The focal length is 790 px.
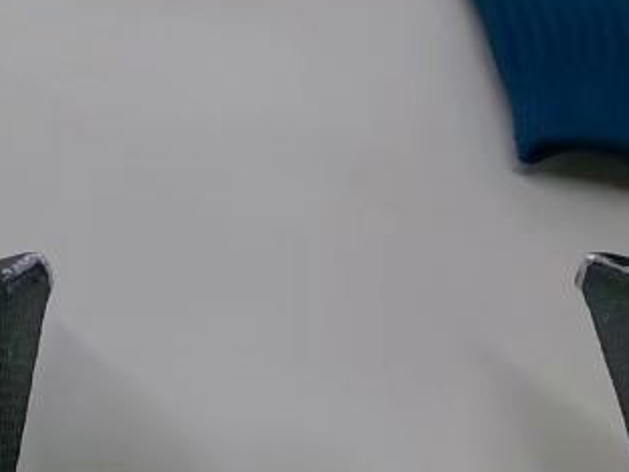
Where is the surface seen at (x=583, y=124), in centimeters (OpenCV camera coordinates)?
(5.5, -2.3, 16.7)

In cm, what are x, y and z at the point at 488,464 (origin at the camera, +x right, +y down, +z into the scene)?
(2.6, 3.4, 12.2)

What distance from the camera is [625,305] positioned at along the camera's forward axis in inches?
3.78

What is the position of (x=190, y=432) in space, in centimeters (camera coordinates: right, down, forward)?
(-1.8, 2.9, 11.7)

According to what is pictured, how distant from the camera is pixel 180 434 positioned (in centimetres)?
11.6

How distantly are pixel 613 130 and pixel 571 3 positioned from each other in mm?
35

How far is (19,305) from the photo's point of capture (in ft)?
0.29

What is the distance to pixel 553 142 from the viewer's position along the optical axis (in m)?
0.17

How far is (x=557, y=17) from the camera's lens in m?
0.18

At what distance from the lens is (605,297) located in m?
0.10

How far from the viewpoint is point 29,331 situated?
0.09 metres

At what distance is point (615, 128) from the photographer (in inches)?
6.53

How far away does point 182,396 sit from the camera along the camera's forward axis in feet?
0.39
